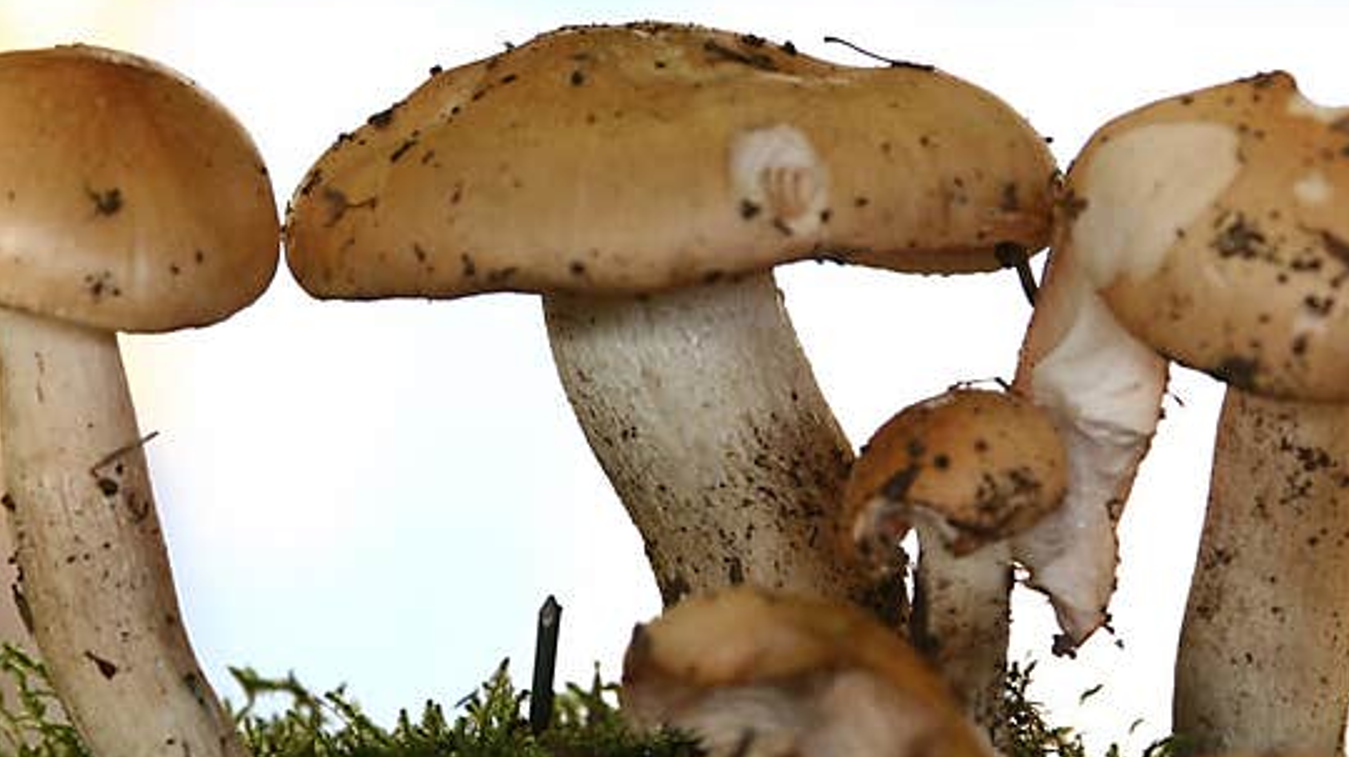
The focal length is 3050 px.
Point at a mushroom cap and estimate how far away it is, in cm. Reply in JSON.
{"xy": [663, 173], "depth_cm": 28.7}
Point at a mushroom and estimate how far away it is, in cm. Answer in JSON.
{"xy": [58, 288], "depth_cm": 28.1}
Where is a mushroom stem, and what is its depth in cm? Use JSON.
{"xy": [123, 618], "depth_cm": 31.2}
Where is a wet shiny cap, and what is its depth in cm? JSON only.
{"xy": [71, 191], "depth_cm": 28.0}
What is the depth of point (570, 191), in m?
0.288
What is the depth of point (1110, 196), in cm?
28.7
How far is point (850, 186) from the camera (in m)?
0.291
